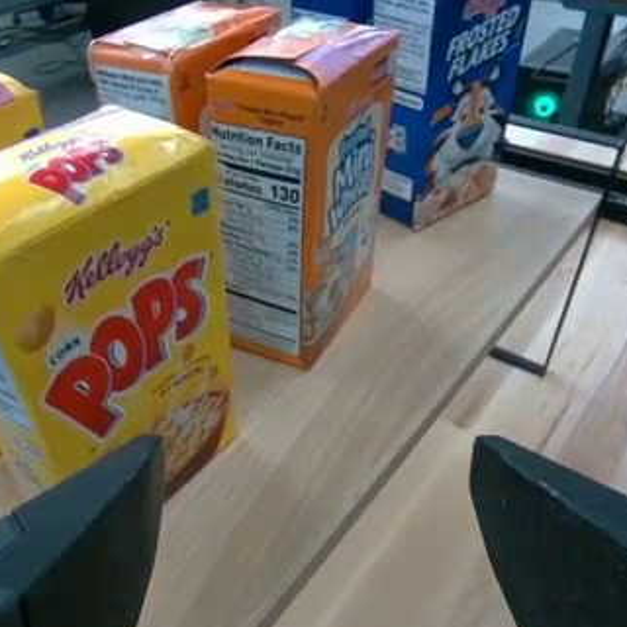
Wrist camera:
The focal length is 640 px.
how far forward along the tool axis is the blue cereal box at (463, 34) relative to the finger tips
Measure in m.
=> Close to 0.232m.
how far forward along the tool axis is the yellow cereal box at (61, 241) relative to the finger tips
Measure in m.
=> Close to 0.047m.
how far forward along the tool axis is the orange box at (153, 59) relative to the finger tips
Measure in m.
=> Close to 0.148m.
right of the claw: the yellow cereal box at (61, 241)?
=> No.
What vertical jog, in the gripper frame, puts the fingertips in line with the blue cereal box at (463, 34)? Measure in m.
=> It's 0.096m up.
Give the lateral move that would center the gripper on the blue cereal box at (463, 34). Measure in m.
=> Around 0.080m to the right.
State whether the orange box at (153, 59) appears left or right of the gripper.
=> Hmm, left.
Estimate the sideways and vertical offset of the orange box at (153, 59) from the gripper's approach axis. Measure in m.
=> It's 0.051m to the left and 0.077m up in the gripper's frame.
